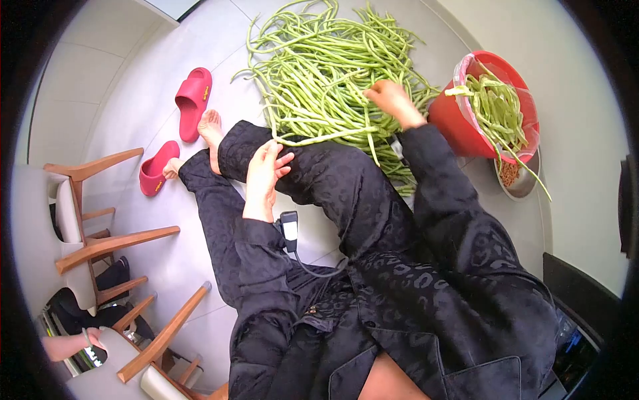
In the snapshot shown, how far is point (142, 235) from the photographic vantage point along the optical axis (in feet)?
1.63

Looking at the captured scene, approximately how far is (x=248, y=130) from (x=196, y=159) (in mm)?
191

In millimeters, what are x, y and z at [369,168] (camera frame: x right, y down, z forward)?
(86, -69, 362)

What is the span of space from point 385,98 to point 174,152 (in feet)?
2.32

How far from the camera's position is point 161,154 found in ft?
1.89

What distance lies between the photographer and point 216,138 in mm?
496

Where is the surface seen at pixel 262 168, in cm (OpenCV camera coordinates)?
(-10.3, -6.6, 33.4)

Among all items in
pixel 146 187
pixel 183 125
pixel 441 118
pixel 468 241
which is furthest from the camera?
pixel 146 187

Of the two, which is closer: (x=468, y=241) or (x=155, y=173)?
(x=468, y=241)

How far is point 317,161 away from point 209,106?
19.34 inches

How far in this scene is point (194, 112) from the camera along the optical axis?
520 millimetres

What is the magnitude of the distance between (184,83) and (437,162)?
772mm

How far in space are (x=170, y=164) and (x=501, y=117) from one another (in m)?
0.91

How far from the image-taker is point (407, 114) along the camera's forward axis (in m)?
0.30

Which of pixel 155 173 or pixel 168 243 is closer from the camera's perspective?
pixel 155 173

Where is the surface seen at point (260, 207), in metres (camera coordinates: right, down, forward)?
(-0.101, 0.001, 0.321)

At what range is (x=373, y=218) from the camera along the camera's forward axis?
1.205 ft

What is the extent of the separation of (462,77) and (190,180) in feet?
2.34

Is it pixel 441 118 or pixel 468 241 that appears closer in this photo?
pixel 468 241

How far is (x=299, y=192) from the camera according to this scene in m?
0.42

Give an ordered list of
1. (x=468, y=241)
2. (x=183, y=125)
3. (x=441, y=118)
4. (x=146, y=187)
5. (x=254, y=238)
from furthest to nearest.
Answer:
(x=146, y=187) → (x=183, y=125) → (x=441, y=118) → (x=254, y=238) → (x=468, y=241)

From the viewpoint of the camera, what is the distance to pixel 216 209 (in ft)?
1.66

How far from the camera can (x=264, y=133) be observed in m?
0.53
